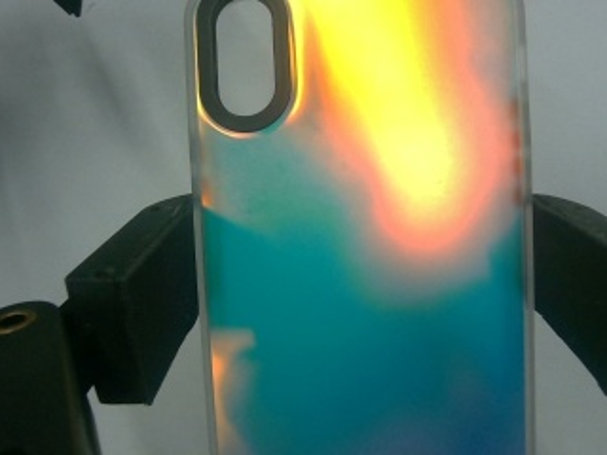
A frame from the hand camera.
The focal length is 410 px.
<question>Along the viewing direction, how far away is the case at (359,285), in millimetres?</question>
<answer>Somewhere near 80 millimetres.</answer>
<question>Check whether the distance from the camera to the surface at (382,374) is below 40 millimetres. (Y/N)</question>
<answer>N</answer>
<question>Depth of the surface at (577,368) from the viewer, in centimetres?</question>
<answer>Looks like 13.9 centimetres.</answer>
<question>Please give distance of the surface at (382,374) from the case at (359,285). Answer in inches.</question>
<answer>roughly 0.7 inches</answer>
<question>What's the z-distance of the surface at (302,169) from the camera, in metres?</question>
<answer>Close to 0.081 metres.</answer>
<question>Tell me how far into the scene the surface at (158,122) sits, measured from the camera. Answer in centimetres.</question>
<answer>I'd say 23.2 centimetres.</answer>
